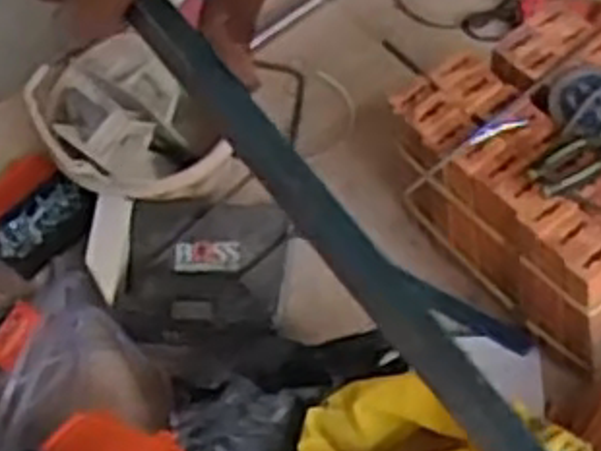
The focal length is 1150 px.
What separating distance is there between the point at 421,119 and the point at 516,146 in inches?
4.72

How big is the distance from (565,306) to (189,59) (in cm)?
98.0

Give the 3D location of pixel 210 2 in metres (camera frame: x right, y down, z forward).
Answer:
(-0.032, -0.079, 0.410)

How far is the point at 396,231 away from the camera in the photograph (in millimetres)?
1560

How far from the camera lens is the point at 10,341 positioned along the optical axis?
1.395m

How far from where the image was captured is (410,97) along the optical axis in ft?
4.485

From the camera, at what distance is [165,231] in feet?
4.786

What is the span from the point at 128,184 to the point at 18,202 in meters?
0.236

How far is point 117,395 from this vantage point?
1.451 meters

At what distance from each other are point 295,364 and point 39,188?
458 millimetres

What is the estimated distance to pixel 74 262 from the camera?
1429 millimetres

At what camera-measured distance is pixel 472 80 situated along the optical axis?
1366 mm

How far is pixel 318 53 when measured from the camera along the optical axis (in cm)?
168.1

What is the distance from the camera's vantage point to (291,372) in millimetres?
1310

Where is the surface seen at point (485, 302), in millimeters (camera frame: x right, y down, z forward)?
(233, 97, 1438)

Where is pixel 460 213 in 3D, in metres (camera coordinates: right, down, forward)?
(0.190, -0.014, 1.356)
